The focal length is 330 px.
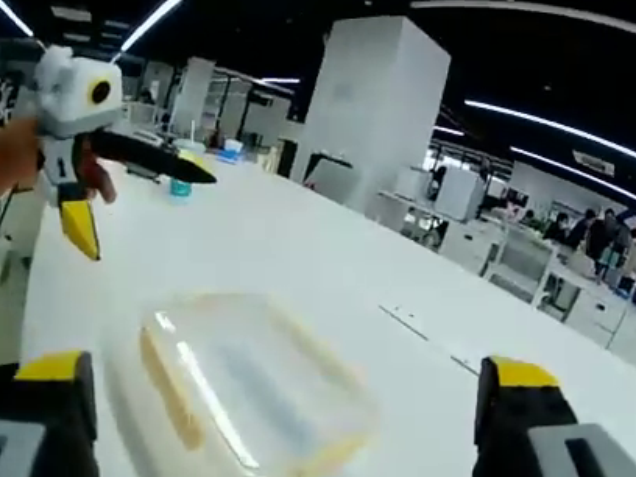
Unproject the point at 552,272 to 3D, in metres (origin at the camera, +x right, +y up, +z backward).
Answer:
(1.663, -0.260, -1.877)

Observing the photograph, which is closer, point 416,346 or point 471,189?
point 416,346

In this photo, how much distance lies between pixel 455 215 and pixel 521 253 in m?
0.653

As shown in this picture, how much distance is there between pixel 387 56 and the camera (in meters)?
2.869

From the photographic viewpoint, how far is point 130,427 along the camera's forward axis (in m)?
0.212

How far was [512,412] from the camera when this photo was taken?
70 mm

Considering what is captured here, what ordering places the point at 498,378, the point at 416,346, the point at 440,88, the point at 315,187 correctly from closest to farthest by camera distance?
the point at 498,378
the point at 416,346
the point at 315,187
the point at 440,88

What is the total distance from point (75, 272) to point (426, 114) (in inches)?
147.10

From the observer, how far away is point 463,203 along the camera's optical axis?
2481mm

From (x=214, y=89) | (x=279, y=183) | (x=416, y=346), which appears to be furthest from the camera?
(x=214, y=89)

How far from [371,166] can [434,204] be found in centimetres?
75.1

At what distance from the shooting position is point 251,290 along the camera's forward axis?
52.7cm

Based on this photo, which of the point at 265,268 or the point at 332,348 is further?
the point at 265,268

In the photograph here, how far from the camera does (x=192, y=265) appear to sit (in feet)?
1.758

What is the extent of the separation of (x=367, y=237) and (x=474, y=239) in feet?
5.286

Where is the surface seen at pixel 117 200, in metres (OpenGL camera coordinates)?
(-0.498, 0.091, -0.707)

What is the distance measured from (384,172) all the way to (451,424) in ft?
10.169

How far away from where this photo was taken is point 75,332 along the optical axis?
280 millimetres

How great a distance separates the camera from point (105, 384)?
0.241m

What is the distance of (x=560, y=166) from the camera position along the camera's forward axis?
5.018m

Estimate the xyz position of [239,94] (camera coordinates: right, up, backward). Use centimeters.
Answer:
(-141.4, 266.1, -551.8)

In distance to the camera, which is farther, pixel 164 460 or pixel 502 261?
pixel 502 261

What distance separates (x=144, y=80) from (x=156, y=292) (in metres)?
6.454
